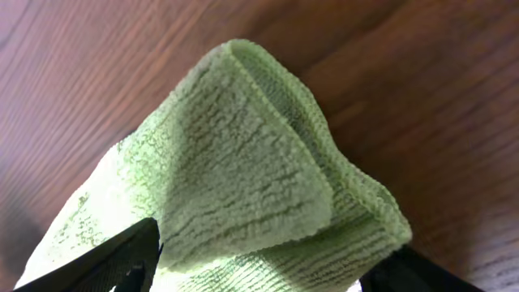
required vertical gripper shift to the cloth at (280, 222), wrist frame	0.4 inches up
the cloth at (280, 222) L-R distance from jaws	0.3 inches right
